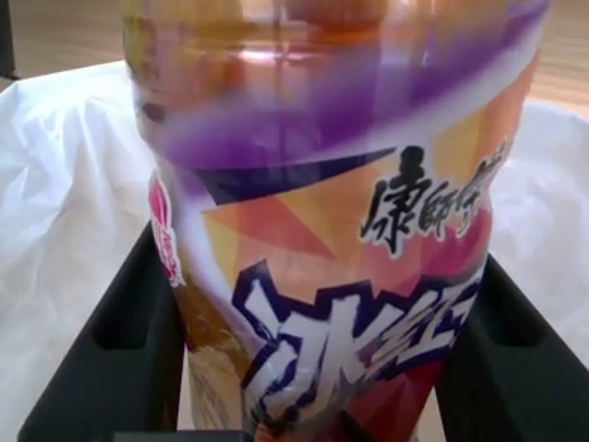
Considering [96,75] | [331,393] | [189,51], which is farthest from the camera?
[96,75]

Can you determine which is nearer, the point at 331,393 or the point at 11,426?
the point at 331,393

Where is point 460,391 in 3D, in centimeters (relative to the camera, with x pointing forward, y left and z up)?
(8.6, -2.8, -2.9)

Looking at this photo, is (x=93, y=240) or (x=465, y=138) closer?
(x=465, y=138)

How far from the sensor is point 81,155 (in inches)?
5.54

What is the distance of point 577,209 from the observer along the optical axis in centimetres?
13.4

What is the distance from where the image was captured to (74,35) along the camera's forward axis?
1.271ft

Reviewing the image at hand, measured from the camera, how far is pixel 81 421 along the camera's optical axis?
0.064m

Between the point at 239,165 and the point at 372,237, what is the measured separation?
0.021 meters

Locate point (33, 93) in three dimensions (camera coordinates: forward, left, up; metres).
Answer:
(0.134, 0.074, 0.036)

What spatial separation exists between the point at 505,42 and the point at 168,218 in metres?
0.052

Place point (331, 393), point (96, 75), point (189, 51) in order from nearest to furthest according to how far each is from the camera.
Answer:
1. point (189, 51)
2. point (331, 393)
3. point (96, 75)

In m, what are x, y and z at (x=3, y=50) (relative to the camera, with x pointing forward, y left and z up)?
(0.278, 0.172, 0.101)

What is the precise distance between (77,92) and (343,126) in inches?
4.16

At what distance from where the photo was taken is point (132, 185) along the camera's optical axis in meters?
0.153

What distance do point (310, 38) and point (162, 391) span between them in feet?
0.189

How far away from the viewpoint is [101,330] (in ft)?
0.262

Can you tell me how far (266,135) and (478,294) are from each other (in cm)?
5.5

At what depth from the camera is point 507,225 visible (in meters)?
0.144

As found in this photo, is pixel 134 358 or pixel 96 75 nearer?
pixel 134 358

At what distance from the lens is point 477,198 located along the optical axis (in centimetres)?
7.3

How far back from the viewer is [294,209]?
6.5 centimetres

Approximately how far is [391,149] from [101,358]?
0.053 meters
